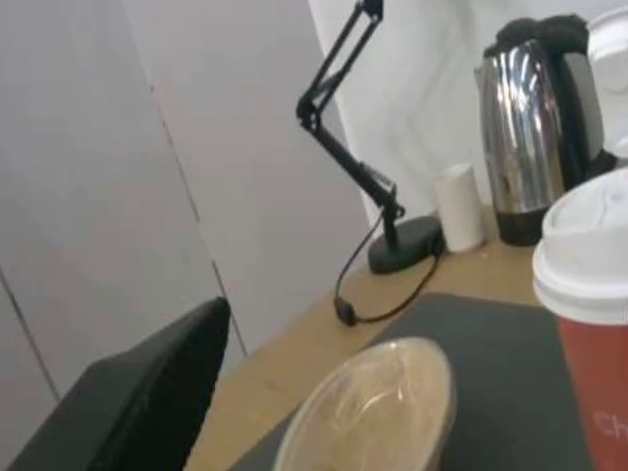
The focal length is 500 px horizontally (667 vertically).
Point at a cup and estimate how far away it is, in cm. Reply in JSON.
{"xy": [457, 195], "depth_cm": 78.9}
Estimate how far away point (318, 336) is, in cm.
78.4
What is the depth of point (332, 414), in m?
0.47
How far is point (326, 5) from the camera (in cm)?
119.5
